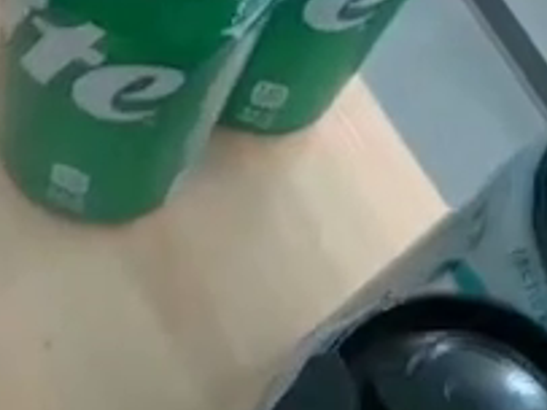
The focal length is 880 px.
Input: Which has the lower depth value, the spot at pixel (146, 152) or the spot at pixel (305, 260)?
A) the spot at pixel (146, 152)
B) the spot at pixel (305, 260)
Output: A) the spot at pixel (146, 152)
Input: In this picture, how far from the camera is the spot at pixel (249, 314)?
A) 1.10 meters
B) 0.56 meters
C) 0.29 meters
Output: C) 0.29 meters
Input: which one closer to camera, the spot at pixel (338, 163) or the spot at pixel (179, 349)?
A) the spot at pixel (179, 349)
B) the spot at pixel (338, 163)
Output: A) the spot at pixel (179, 349)
